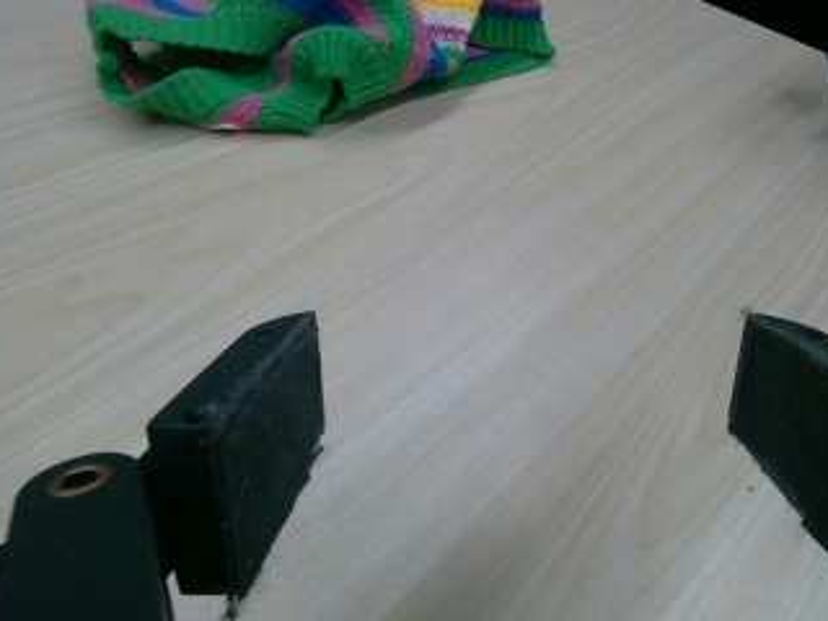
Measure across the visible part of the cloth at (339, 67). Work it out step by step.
Physical size: about 21.4 cm
Endpoints: (99, 67), (531, 67)
Apparent size = 531 - 99 = 432 px
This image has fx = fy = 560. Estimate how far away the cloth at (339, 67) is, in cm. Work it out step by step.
Distance from the camera = focal length * physical size / apparent size = 560 * 21.4 / 432 = 27.7 cm
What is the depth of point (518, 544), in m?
0.15
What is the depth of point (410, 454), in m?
0.17
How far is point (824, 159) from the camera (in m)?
0.30
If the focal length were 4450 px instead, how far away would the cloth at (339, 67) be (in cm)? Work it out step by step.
Distance from the camera = focal length * physical size / apparent size = 4450 * 21.4 / 432 = 220.4 cm
